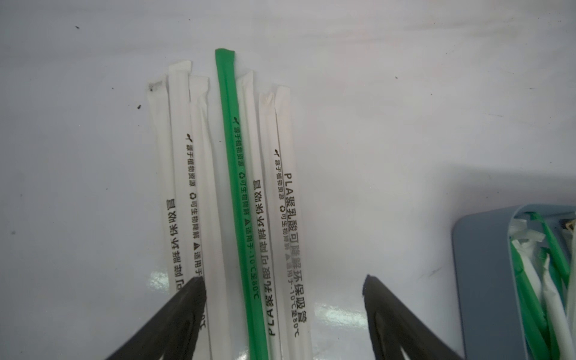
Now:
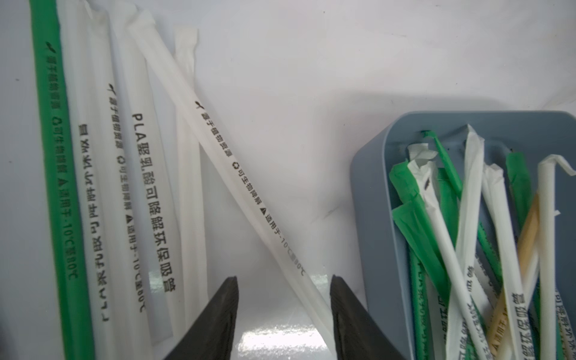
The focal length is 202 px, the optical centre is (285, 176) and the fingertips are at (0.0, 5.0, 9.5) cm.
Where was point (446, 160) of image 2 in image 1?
[554, 243]
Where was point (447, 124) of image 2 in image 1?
[557, 209]
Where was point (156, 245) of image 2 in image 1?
[298, 281]
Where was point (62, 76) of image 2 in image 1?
[242, 142]
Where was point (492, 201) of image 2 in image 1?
out of view
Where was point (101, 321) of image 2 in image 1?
[269, 335]
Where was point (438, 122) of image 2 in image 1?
[550, 208]
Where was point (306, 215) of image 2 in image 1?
[412, 273]
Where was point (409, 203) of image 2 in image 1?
[516, 279]
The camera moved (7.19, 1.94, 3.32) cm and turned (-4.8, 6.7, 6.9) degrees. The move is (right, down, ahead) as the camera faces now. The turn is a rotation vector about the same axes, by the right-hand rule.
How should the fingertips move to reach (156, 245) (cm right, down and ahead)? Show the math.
In image 1: (298, 281)
Lens distortion: small
Corrected for the turn = (298, 281) rotated by (4.8, -6.7, -6.9) degrees = (285, 259)
Shift in x = 285 - 156 = 129 px
Pixels from centre = 285 - 285 = 0 px
Depth = (focal length * move right - pixels from centre * move ahead) / shift = (202 * 7.19 - 0 * 3.32) / 129 = (1452.38 - 0) / 129 = 1452.38 / 129 = 11.3 cm
Right of the camera: about -7.3 cm
Down from the camera: about 3.6 cm
Offset = (right, down, depth) - fingertips = (-7.3, 3.6, 11.3) - (0.0, 5.0, 9.5) = (-7.3, -1.4, 1.8) cm
Between the fingers? no
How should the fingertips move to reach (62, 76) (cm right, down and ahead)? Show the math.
In image 1: (242, 142)
Lens distortion: small
Corrected for the turn = (242, 142) rotated by (4.8, -6.7, -6.9) degrees = (211, 130)
Shift in x = 211 - 62 = 149 px
Pixels from centre = 211 - 285 = -74 px
Depth = (focal length * move right - pixels from centre * move ahead) / shift = (202 * 7.19 - (-74) * 3.32) / 149 = (1452.38 - (-245.68)) / 149 = 1698.06 / 149 = 11.4 cm
Right of the camera: about -12.7 cm
Down from the camera: about -5.3 cm
Offset = (right, down, depth) - fingertips = (-12.7, -5.3, 11.4) - (0.0, 5.0, 9.5) = (-12.7, -10.3, 1.9) cm
Between the fingers? no
